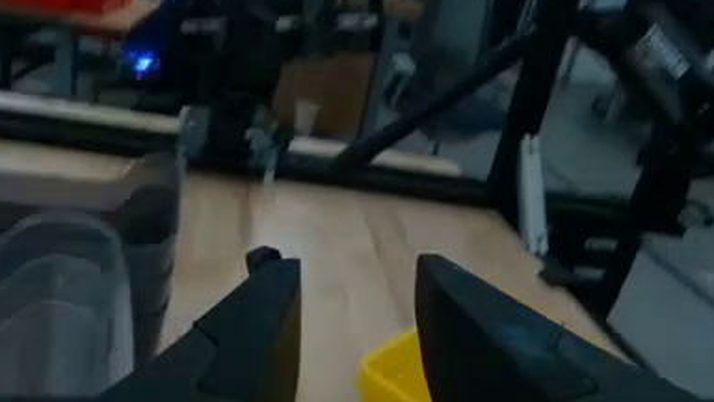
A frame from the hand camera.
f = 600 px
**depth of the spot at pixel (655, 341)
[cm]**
268.5 centimeters.

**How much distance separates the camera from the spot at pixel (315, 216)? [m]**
0.691 meters.

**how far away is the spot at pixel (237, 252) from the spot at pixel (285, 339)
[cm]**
50.2 centimeters.

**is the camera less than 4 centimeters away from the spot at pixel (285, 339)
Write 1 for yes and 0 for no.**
0

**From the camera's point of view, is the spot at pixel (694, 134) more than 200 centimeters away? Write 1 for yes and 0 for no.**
0

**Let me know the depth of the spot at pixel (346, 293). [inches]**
21.6 inches.

